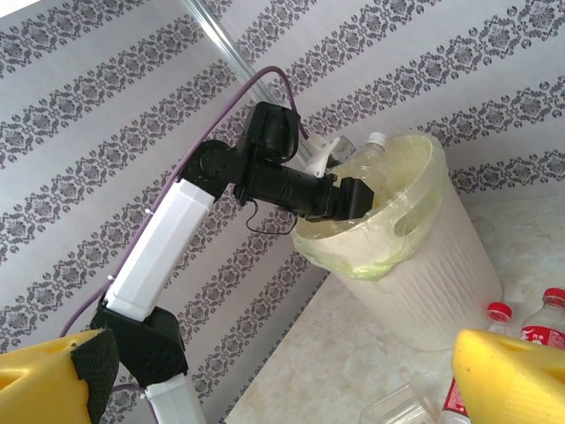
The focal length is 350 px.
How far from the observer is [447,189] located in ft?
1.616

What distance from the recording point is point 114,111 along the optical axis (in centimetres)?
79.0

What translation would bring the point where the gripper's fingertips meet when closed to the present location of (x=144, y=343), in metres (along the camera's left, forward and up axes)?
(0.167, 0.322, -0.118)

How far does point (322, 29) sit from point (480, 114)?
0.376 meters

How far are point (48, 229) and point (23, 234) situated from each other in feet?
0.143

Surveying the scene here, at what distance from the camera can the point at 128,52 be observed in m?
0.816

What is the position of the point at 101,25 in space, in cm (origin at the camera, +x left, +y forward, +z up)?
(41.6, 79.0, 43.8)

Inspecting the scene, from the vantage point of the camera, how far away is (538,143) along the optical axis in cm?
63.5

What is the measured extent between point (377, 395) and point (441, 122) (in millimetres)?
551

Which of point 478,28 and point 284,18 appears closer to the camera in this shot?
point 478,28

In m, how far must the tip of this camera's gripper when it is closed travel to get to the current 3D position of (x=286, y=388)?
0.747

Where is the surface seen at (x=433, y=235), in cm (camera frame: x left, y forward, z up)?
(-21.0, 48.0, -2.7)

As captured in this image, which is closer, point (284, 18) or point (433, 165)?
point (433, 165)

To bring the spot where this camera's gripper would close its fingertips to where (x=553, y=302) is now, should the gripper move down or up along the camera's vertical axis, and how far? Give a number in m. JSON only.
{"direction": "down", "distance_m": 0.088}

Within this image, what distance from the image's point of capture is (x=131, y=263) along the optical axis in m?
0.420

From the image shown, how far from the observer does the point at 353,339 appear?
2.428ft

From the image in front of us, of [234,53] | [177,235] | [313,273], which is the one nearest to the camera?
[177,235]

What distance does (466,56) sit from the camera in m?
0.610

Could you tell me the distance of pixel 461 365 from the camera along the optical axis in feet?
0.297

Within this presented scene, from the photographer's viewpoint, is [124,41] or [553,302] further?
[124,41]

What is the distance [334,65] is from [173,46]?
412mm

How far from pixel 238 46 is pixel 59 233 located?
0.655m

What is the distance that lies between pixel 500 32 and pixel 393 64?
19.7cm

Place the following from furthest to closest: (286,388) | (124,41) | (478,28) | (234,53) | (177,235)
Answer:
(234,53), (124,41), (286,388), (478,28), (177,235)

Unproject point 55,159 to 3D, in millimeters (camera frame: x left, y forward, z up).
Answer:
(478, 722, 118)

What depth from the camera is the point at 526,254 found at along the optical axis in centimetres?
62.2

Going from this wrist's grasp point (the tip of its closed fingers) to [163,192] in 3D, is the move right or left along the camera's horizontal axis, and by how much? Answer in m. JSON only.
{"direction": "left", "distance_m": 0.151}
